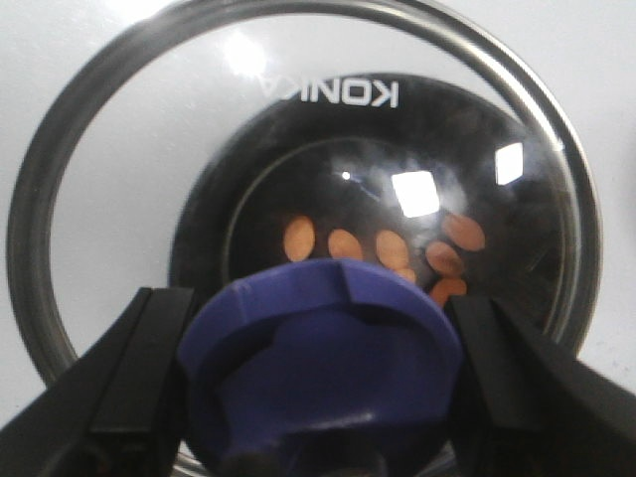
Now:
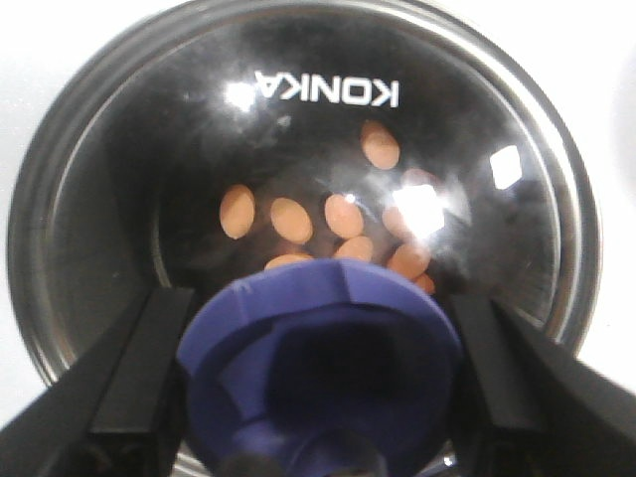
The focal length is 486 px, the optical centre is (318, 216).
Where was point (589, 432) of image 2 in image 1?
on the gripper
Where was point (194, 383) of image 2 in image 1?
on the gripper
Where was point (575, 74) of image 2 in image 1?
[594, 141]
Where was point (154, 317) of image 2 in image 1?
on the gripper
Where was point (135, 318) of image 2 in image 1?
on the gripper
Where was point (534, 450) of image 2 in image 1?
on the gripper
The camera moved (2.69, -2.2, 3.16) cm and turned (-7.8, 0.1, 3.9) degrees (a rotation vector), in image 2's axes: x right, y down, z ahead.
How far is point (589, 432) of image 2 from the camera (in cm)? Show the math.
Match in image 1: it moves with the camera, so can't triangulate
Depth by eye ≈ 7.1 cm
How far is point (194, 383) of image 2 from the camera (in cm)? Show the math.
Match in image 1: it moves with the camera, so can't triangulate
Depth by eye ≈ 8.9 cm
